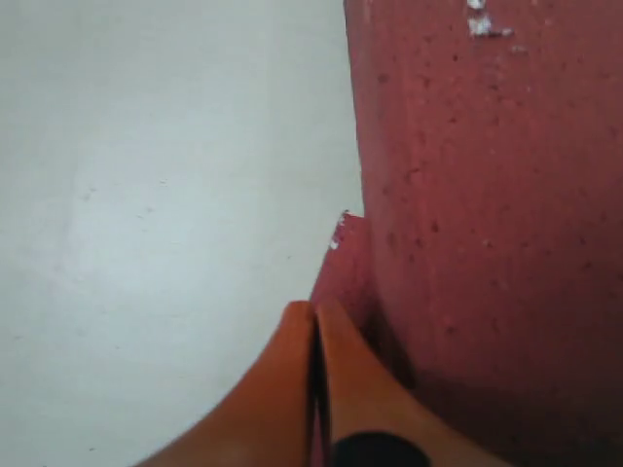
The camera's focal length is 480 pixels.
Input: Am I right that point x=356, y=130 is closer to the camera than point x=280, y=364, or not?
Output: no
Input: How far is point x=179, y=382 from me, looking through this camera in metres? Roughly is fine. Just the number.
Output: 0.20
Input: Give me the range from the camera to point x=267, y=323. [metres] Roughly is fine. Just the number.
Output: 0.21
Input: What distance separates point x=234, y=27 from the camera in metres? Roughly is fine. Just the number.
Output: 0.22
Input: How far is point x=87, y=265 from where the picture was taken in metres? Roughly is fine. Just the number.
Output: 0.21
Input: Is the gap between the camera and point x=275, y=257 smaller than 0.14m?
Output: no
